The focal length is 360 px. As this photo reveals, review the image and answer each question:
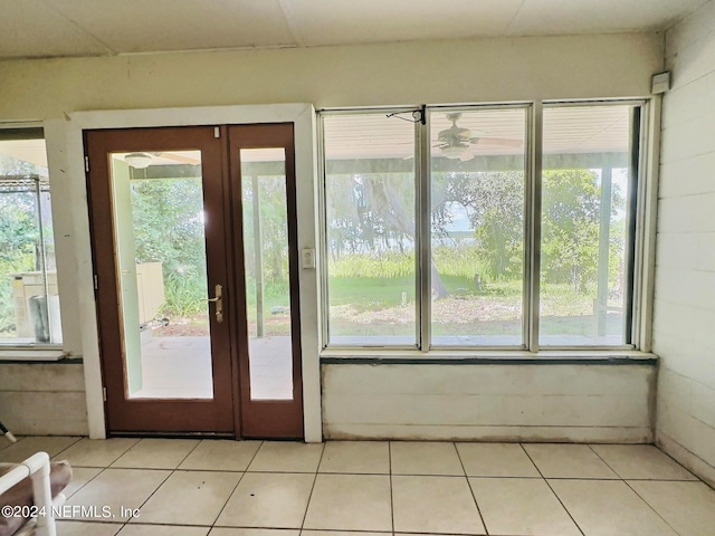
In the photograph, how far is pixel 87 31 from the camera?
222 cm

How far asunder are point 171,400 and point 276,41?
2583mm

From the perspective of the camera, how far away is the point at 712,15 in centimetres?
201

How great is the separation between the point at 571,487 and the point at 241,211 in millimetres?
2635

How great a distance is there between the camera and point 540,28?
2281mm

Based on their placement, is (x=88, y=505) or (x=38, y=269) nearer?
(x=88, y=505)

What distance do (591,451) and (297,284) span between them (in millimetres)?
2254

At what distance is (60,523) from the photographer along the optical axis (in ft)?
6.12

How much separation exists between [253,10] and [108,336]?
7.70ft

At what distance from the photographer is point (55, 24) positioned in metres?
2.15

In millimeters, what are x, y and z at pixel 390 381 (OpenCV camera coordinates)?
(230, 792, 2549)

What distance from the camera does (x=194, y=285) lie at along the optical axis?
263 centimetres

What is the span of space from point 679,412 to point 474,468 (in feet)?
4.35

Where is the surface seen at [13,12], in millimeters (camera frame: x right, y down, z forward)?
(-1917, -1425, 2037)

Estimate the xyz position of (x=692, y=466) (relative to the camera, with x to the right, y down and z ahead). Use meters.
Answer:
(2.00, 1.19, 2.18)

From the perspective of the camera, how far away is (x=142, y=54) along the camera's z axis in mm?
2479

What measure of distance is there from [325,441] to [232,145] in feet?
7.08

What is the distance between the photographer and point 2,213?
8.84 ft

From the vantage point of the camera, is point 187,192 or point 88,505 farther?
point 187,192

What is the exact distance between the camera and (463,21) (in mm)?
2189

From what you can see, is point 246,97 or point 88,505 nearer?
point 88,505
